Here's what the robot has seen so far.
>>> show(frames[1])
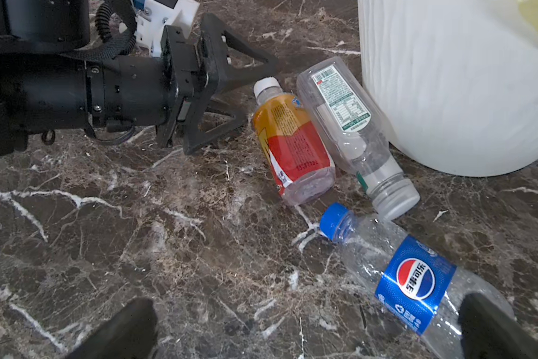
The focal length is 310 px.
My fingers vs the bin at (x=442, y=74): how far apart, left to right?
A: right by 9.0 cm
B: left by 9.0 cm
A
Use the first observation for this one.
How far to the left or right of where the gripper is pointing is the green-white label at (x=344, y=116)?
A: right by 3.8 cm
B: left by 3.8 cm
A
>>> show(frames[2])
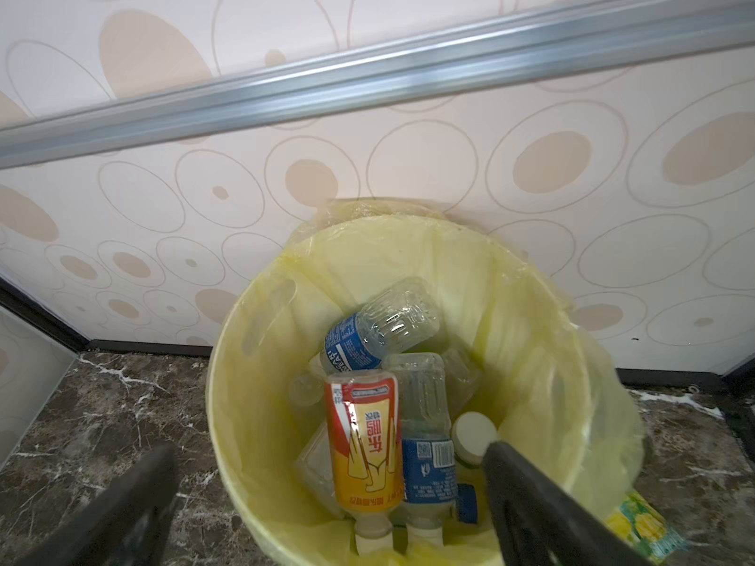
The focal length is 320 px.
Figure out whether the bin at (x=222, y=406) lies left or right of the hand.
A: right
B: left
B
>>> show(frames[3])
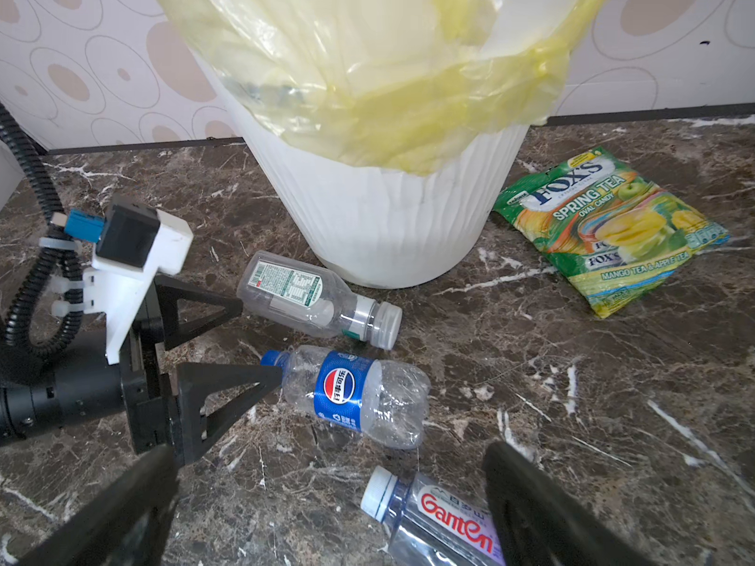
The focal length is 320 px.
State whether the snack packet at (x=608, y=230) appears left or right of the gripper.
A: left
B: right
B
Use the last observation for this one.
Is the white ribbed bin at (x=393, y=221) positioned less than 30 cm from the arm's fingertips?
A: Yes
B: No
A
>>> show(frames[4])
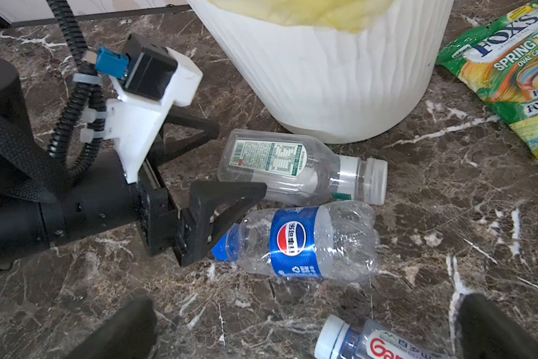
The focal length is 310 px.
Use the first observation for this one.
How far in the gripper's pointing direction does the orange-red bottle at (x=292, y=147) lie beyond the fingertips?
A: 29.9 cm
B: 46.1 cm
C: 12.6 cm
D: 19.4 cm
D
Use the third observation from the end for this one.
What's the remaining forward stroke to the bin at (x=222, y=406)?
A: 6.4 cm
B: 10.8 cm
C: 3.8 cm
B
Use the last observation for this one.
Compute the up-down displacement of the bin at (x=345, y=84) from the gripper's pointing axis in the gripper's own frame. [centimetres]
up by 0.9 cm
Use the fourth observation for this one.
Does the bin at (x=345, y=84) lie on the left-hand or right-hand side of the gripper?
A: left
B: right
B
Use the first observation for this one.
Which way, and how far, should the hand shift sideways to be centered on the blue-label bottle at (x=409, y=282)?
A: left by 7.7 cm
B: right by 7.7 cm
B
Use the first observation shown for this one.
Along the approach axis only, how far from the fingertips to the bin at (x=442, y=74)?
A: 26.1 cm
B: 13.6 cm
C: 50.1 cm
B
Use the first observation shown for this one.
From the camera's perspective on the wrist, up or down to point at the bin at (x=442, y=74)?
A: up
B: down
A
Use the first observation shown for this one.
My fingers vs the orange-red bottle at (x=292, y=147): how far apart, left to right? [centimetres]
left by 1.1 cm
